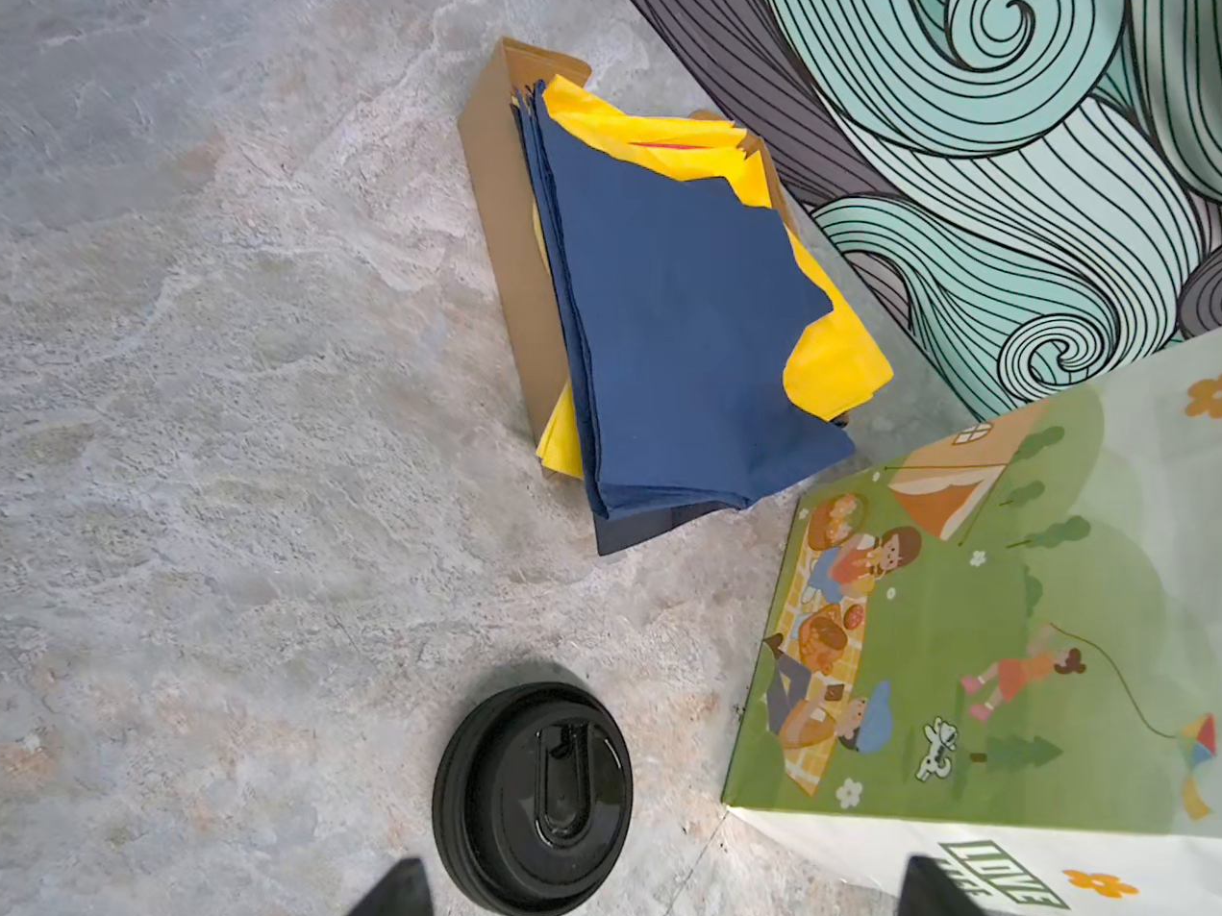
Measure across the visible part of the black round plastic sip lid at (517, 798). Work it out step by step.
Physical size: about 8.5 cm
Opposite edges: (435, 792), (630, 807)
Size in the image = sqrt((630 - 435)^2 + (807 - 792)^2) = 196 px
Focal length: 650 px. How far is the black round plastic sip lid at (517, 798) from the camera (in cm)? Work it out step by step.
Depth = focal length * physical size / size in the image = 650 * 8.5 / 196 = 28.2 cm
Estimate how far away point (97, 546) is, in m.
0.225
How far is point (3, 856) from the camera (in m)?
0.193
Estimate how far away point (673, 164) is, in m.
0.423
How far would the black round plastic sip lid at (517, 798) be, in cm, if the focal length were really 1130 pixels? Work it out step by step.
Depth = focal length * physical size / size in the image = 1130 * 8.5 / 196 = 49.0 cm
